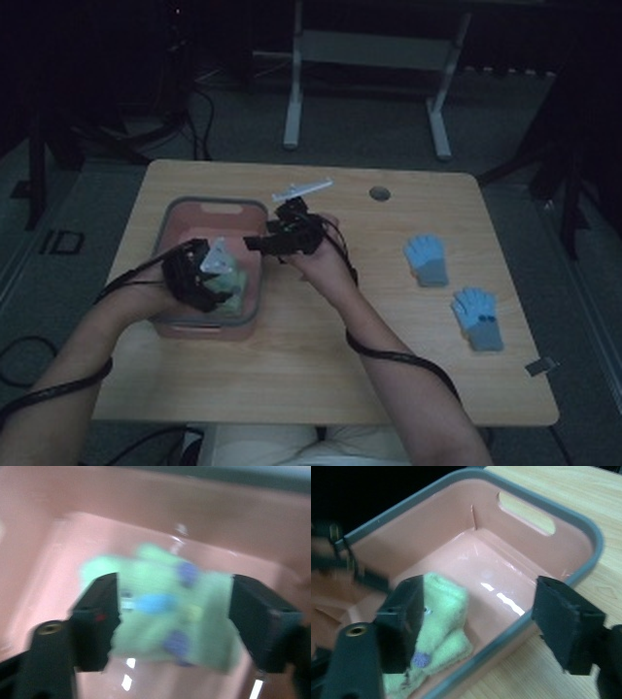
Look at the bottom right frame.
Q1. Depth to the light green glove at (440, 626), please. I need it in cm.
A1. 18.4

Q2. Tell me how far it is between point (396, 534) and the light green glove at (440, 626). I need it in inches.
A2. 5.4

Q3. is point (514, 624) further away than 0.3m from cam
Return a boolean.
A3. false

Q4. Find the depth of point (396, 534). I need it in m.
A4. 0.256

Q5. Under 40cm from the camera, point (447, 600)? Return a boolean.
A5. true

